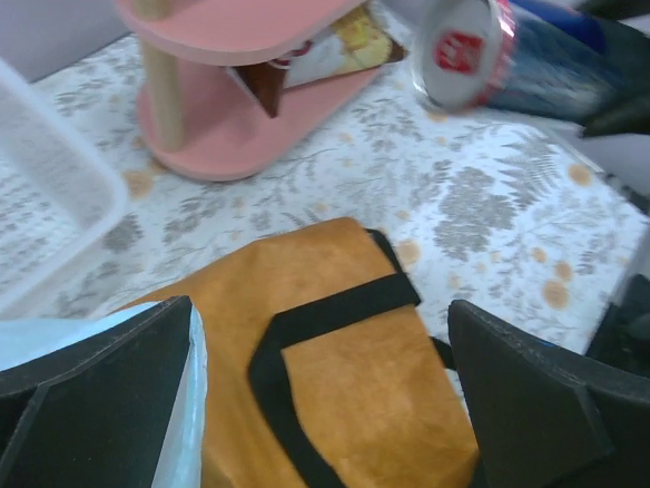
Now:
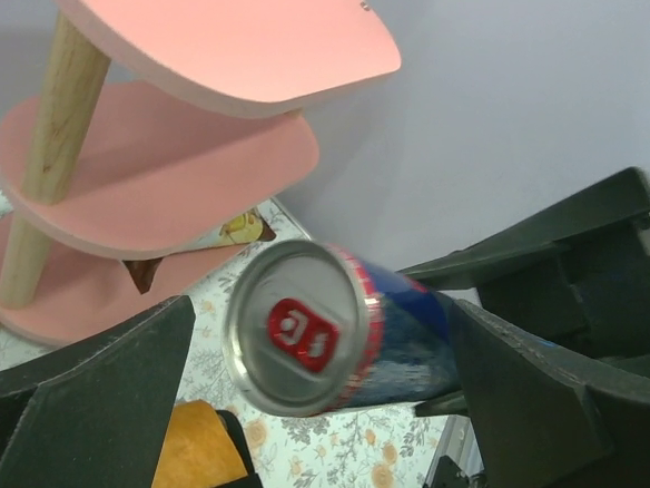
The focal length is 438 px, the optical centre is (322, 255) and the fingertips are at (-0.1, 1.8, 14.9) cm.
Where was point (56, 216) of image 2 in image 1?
[167, 30]
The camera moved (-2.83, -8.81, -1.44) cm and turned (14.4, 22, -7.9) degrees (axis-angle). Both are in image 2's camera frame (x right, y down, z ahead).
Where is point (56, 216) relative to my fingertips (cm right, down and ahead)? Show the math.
In image 1: (167, 30)
Lens distortion: small
Corrected for the turn = (167, 30) rotated by (-14.4, -22, 7.9) degrees = (1, 91)
Disparity in y = 91 − 216 = -125 px
Pixels from centre = 91 − 255 = -164 px
Depth = (focal length × move down − pixels from centre × move ahead) ÷ disparity = (438 × (-8.81) − (-164) × (-1.44)) ÷ (-125) = (-3858.78 − 236.16) ÷ (-125) = -4094.94 ÷ (-125) = 32.8 cm
Right of the camera ≈ -20.2 cm
Down from the camera ≈ -3.0 cm
Offset = (right, down, depth) − fingertips = (-20.2, -3.0, 32.8) − (-0.1, 1.8, 14.9) = (-20.1, -4.8, 17.9) cm
Between the fingers? no
